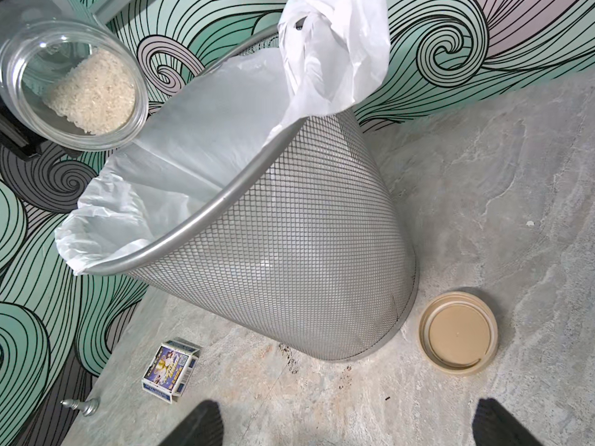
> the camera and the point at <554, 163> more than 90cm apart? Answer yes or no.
no
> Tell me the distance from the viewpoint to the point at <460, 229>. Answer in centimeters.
About 39.0cm.
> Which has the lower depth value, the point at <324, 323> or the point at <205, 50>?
The point at <324, 323>.
